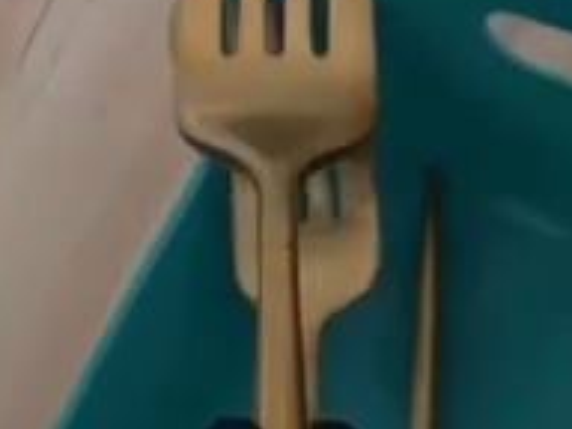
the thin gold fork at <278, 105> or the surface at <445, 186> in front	thin gold fork at <278, 105>
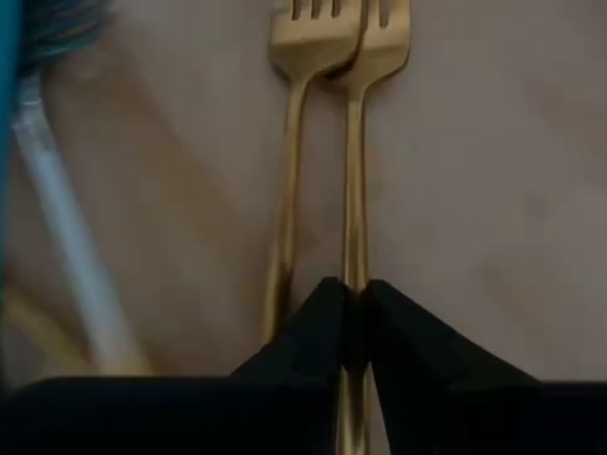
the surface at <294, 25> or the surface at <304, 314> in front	surface at <304, 314>
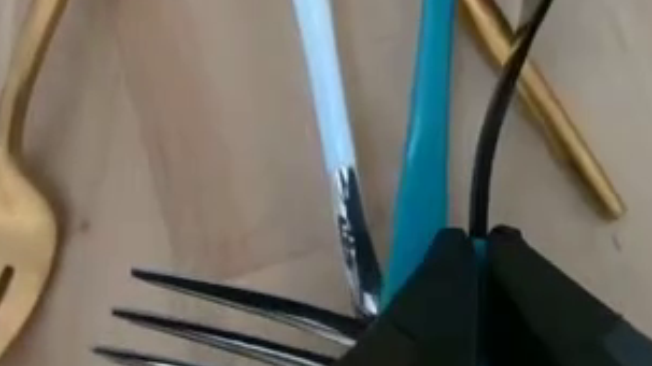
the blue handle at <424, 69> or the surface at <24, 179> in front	blue handle at <424, 69>
